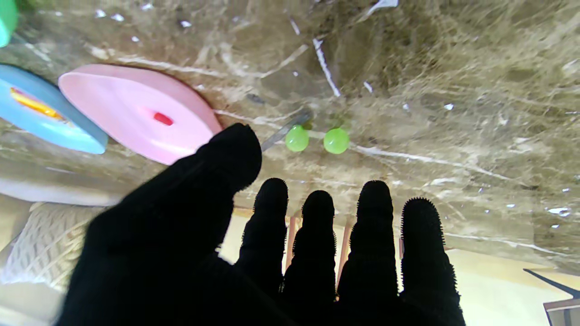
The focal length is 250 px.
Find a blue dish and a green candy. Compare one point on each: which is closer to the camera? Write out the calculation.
Blue dish: at (51, 121), depth ≈ 30.3 cm
Green candy: at (337, 141), depth ≈ 19.9 cm
Depths: 19.9 < 30.3
Answer: green candy
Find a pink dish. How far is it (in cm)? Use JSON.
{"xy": [147, 110], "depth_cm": 23.3}
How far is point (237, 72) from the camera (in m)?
0.17
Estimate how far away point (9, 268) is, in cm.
43.5
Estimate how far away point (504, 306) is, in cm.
35.7
